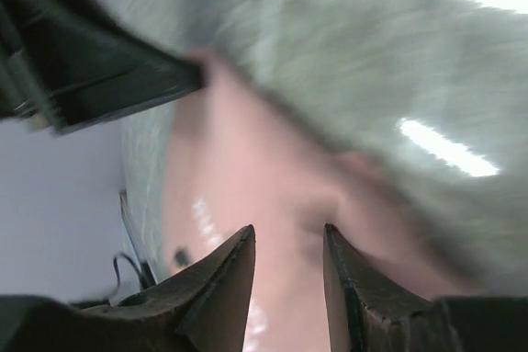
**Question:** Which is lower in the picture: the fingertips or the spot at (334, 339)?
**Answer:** The spot at (334, 339).

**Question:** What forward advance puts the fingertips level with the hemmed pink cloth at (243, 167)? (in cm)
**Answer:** Roughly 6.0 centimeters.

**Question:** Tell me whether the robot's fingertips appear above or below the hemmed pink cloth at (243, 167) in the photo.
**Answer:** Below.

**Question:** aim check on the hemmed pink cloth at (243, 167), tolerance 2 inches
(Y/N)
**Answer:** Y

